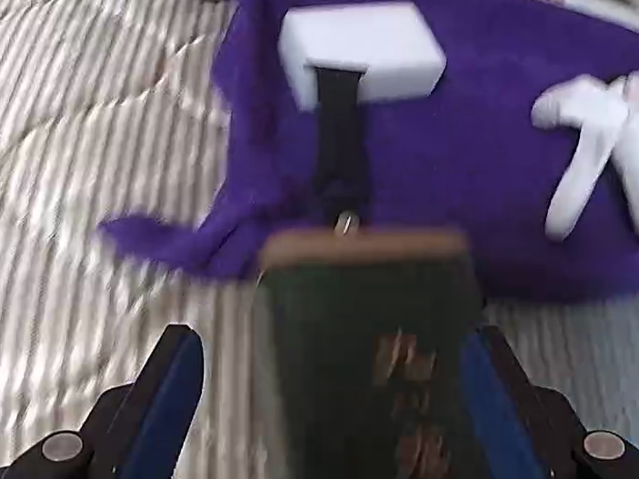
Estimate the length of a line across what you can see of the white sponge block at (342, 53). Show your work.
Physical span ~ 8.8 cm
Edges: (281, 61), (438, 43)
Span in the image = sqrt((438 - 281)**2 + (61 - 43)**2) = 158 px
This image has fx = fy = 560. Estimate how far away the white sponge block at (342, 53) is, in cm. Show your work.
Depth = focal length * physical span / span in the image = 560 * 8.8 / 158 = 31.2 cm
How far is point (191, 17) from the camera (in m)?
0.326
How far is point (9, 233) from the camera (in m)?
0.228
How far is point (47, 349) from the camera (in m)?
0.206
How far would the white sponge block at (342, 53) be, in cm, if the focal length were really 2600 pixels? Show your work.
Depth = focal length * physical span / span in the image = 2600 * 8.8 / 158 = 144.8 cm
